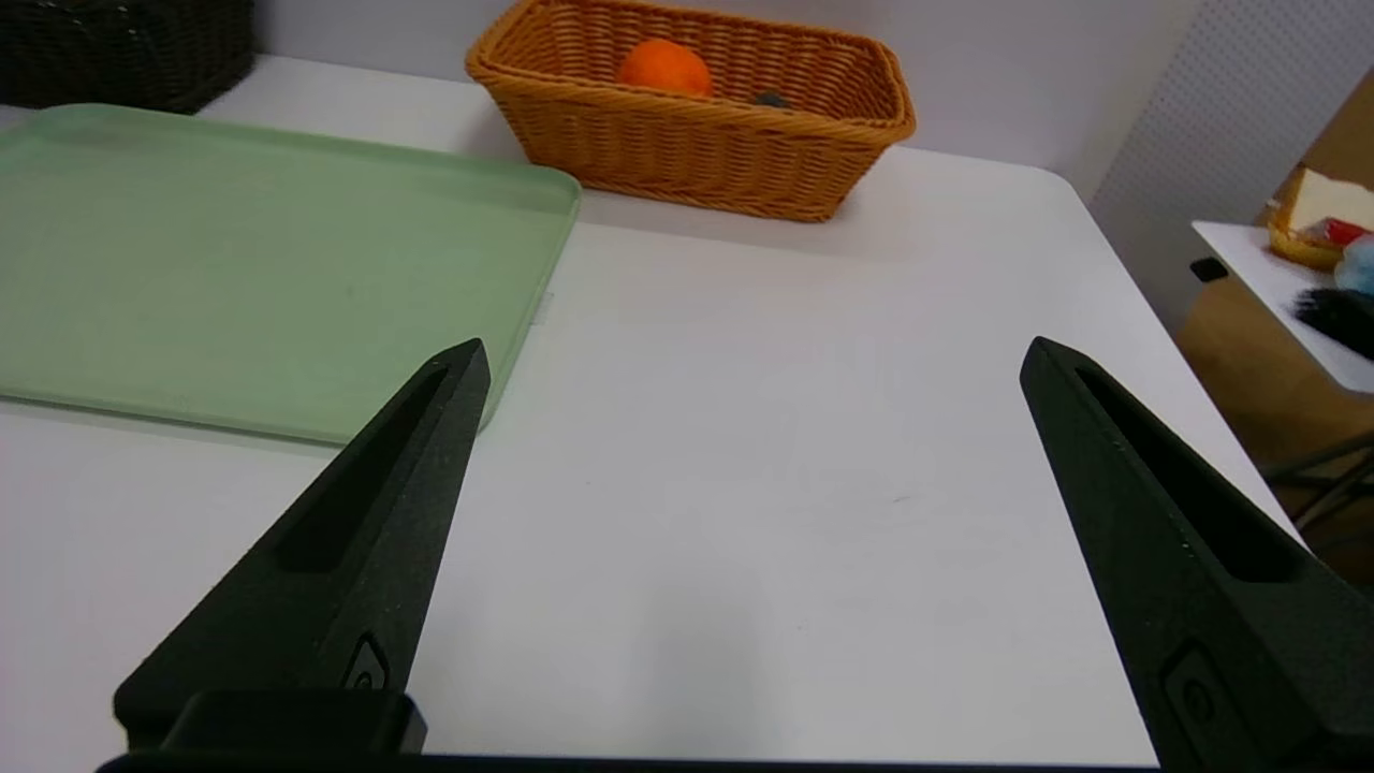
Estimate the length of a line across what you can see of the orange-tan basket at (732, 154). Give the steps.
Actual size ≈ 26.5 cm
Opposite edges: (470, 74), (902, 139)
Apparent size = √((902 - 470)² + (139 - 74)²) = 437 px
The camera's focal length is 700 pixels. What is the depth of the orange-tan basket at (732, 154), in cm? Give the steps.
Depth = focal length · actual size / apparent size = 700 · 26.5 / 437 = 42.4 cm
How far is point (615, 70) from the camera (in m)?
0.588
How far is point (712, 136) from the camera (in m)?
0.448
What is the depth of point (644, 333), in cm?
39.7
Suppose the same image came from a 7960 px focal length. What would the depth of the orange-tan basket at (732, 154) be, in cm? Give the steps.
Depth = focal length · actual size / apparent size = 7960 · 26.5 / 437 = 482.7 cm
